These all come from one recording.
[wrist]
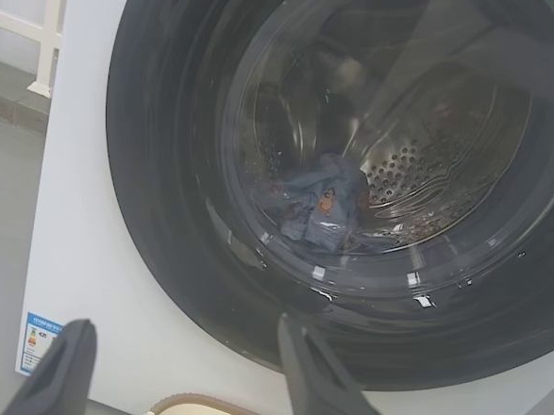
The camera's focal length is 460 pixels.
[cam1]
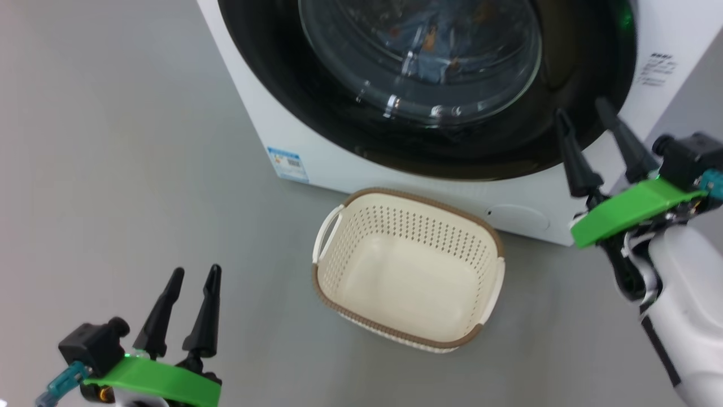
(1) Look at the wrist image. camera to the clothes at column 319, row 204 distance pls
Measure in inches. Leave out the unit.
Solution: 21.0
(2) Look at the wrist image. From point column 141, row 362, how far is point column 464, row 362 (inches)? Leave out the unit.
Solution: 13.7
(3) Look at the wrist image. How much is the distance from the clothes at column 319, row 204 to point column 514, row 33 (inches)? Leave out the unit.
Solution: 9.3
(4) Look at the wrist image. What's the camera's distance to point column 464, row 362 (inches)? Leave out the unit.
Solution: 17.8
